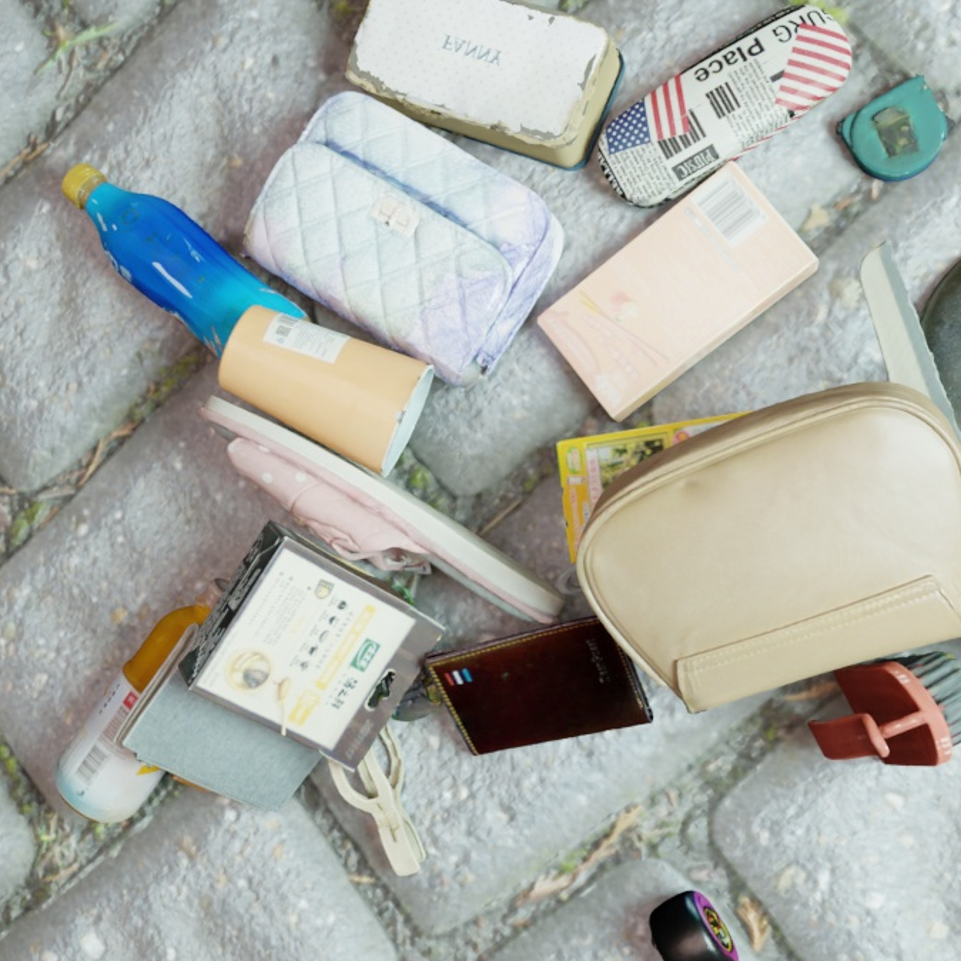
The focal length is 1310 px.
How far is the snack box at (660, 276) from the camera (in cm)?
83.0
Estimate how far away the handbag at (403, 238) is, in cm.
86.6
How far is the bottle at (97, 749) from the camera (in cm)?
91.7
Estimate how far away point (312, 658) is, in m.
0.803
